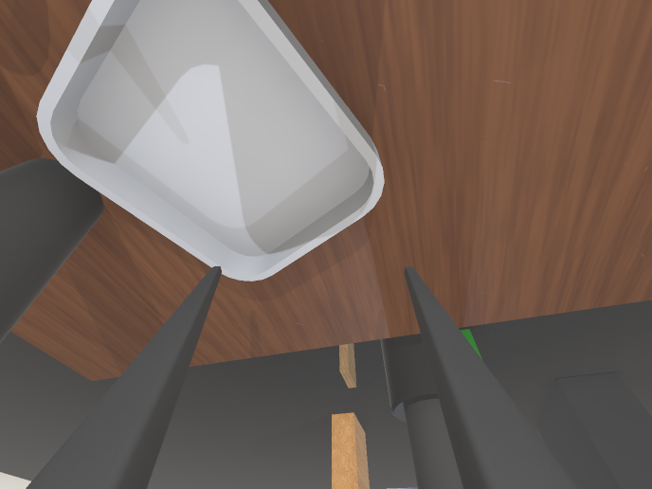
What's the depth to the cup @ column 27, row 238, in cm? 13.4 centimeters.
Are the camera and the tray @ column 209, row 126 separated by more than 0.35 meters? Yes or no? No.
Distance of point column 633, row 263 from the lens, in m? 0.214 meters.
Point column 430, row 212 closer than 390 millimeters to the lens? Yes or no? Yes.
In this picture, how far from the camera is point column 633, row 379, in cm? 175.6 centimeters.
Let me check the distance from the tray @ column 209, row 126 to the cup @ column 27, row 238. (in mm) 97 millimeters.
